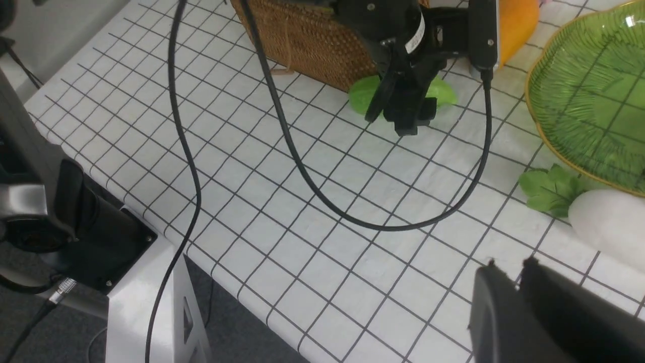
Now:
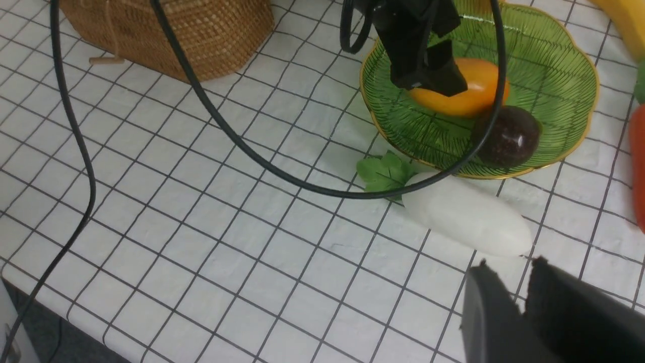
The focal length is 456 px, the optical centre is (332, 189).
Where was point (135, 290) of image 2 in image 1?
[295, 279]
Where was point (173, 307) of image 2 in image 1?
[329, 299]
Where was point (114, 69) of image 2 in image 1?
[284, 79]
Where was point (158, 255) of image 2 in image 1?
[317, 249]
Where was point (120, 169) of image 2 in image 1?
[286, 169]
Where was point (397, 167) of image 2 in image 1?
[565, 182]
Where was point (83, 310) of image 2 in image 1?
[251, 292]
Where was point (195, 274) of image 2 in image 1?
[349, 271]
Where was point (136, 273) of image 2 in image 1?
[297, 263]
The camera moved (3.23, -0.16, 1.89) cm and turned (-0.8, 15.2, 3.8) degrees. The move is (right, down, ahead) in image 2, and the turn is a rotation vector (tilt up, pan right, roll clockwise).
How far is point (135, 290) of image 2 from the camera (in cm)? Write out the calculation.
In image 1: (295, 279)
Lens distortion: small
Without the rotation = (295, 279) rotated by (0.8, -15.2, -3.8) degrees = (174, 284)
Parallax in x = 174 − 135 = 39 px
Pixels from centre = 174 − 332 = -158 px
Depth = (focal length × move right − pixels from centre × move ahead) / parallax = (456 × 3.23 − (-158) × 1.89) / 39 = (1472.88 − (-298.62)) / 39 = 1771.5 / 39 = 45.4 cm
